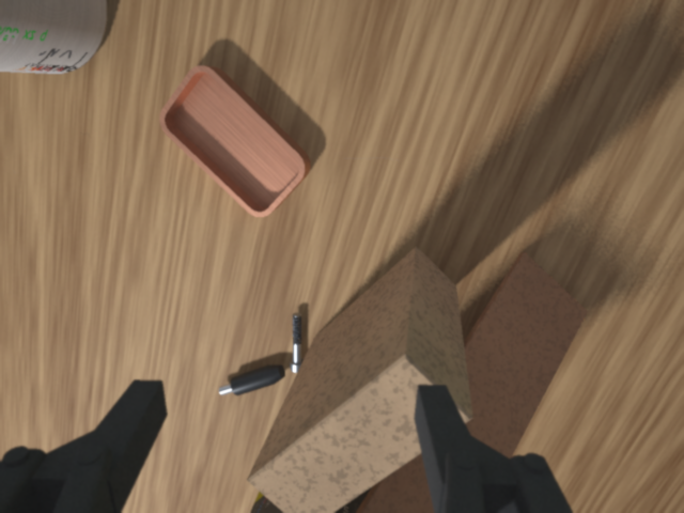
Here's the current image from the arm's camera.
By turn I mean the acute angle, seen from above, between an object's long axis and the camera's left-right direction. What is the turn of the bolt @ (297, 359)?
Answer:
About 88°
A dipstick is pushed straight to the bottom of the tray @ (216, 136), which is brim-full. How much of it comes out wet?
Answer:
About 0.9 cm
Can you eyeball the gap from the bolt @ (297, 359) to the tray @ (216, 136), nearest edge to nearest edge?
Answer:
About 5.6 cm
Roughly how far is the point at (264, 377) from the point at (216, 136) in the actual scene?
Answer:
About 13.1 cm
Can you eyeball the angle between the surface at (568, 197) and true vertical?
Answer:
About 90°
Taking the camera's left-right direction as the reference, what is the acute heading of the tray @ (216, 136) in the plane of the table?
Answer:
About 43°
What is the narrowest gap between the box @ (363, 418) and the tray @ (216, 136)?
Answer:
About 6.2 cm
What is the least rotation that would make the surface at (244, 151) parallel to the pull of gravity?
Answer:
About 90°
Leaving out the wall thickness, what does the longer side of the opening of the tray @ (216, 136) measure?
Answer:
About 6.4 cm
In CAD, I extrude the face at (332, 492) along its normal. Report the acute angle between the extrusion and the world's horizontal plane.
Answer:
About 90°
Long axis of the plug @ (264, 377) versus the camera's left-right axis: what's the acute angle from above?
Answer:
About 25°
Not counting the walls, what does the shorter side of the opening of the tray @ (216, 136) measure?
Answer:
About 3.4 cm
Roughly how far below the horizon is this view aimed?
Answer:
About 68°
